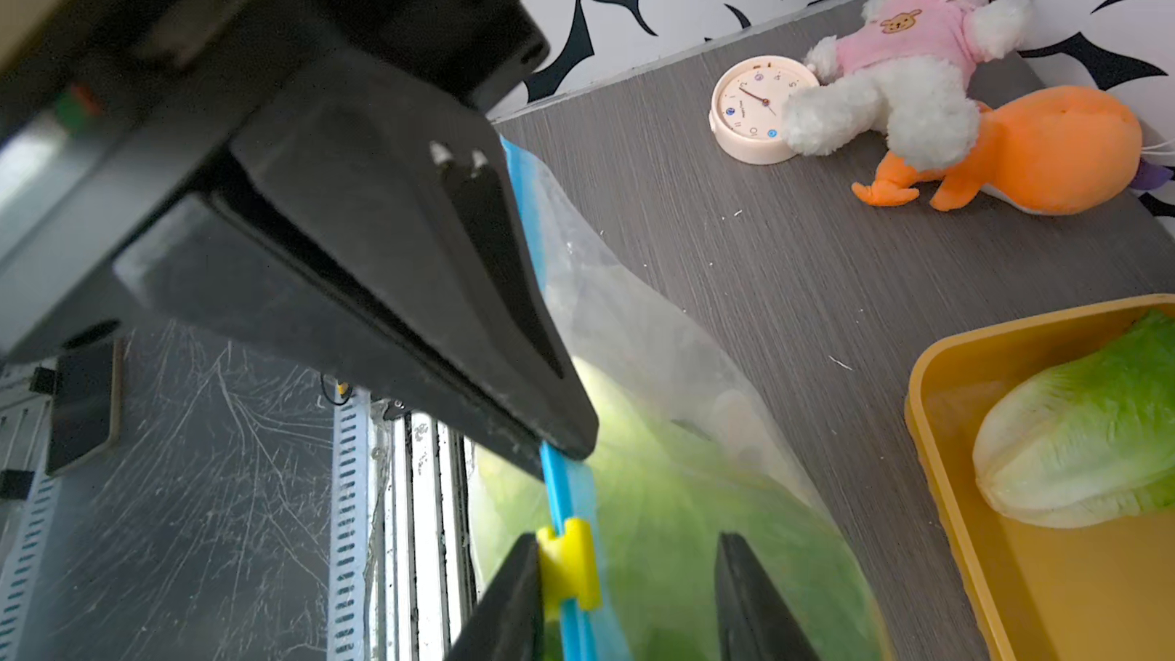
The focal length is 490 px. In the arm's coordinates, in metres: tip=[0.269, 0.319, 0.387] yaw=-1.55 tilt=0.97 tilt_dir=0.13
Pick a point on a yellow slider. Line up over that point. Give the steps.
Yellow slider: at (570, 566)
Spot straight below the gripper: (713, 562)
Error right in the image ≈ -0.013 m
Error up in the image ≈ -0.002 m
Image right, in the arm's axes = (cos(yaw), sin(yaw)) = (cos(-1.55), sin(-1.55)) = (0.021, -1.000)
Image up, in the arm's axes = (-sin(yaw), cos(yaw)) = (1.000, 0.021)
Move = error right × image right + error up × image up = -0.013 × (0.021, -1.000) + (-0.002) × (1.000, 0.021) = (-0.002, 0.013) m
New position = tip + move = (0.269, 0.319) + (-0.002, 0.013) = (0.267, 0.332) m
Distance to move = √((-0.002)² + 0.013²) = 0.013 m
Already lined up (within 0.02 m)? 0.013 < 0.02, so yes
